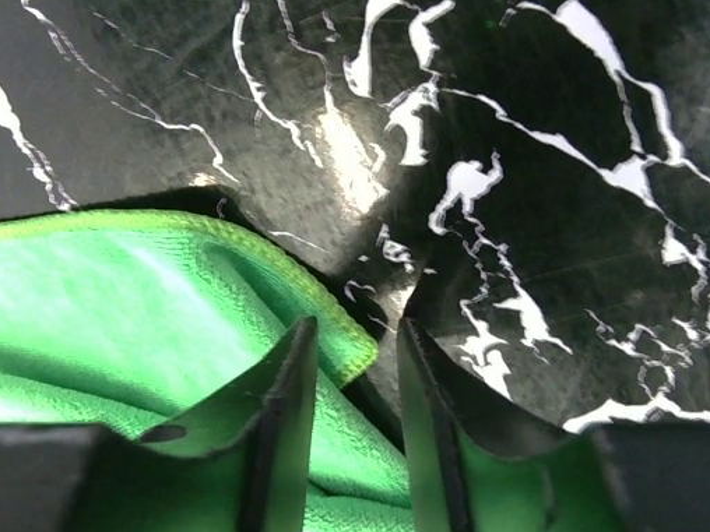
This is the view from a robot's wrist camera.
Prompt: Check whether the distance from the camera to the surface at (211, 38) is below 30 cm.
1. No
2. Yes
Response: 2.

